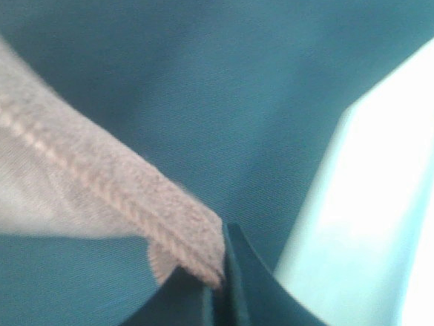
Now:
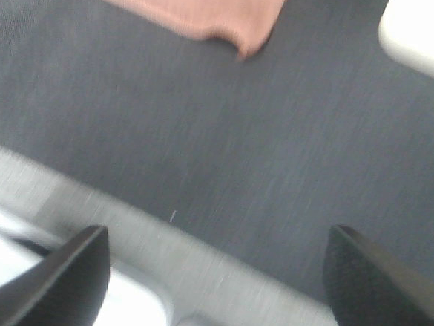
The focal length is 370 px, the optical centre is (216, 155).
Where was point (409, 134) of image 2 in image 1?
out of view
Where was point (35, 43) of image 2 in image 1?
out of view
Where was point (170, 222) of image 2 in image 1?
out of view
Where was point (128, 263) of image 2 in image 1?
out of view
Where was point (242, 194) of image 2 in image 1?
out of view
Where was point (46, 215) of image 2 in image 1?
out of view
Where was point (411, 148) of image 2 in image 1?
out of view
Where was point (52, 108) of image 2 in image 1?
out of view
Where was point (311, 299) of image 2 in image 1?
out of view
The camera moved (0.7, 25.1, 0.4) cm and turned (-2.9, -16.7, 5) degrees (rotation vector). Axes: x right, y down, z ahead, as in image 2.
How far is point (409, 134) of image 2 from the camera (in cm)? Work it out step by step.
Same point in image 1: out of view, so can't triangulate
Depth by eye: about 34.2 cm
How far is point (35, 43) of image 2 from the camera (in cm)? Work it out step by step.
Same point in image 1: out of view, so can't triangulate
Depth by eye: about 36.4 cm
